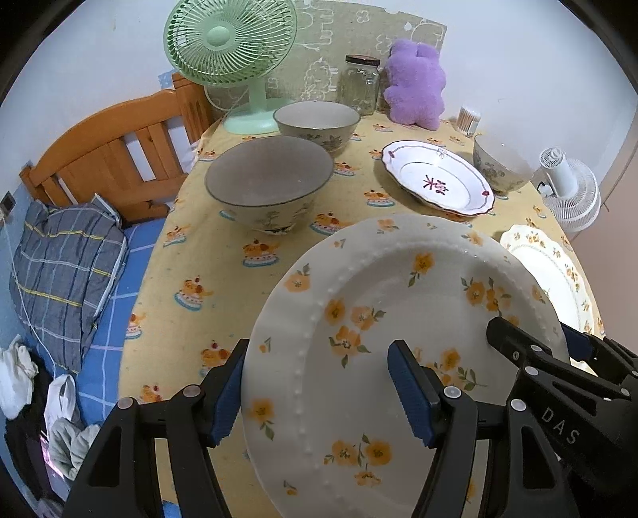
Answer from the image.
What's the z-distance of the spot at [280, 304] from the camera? 11.0 centimeters
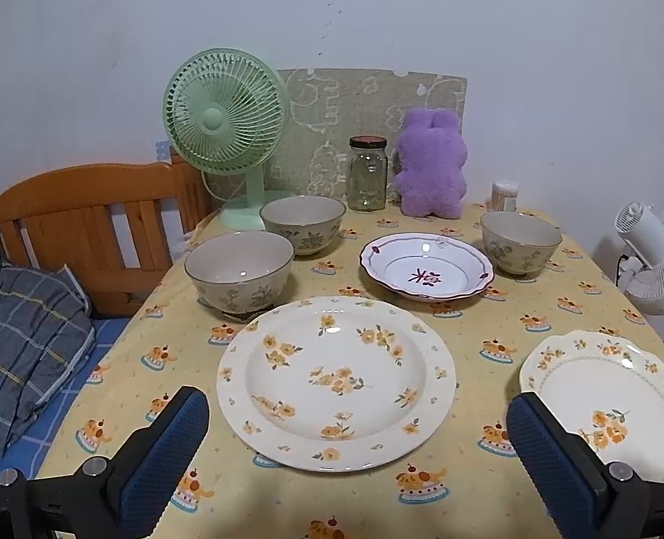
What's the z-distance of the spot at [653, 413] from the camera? 23.3 centimeters
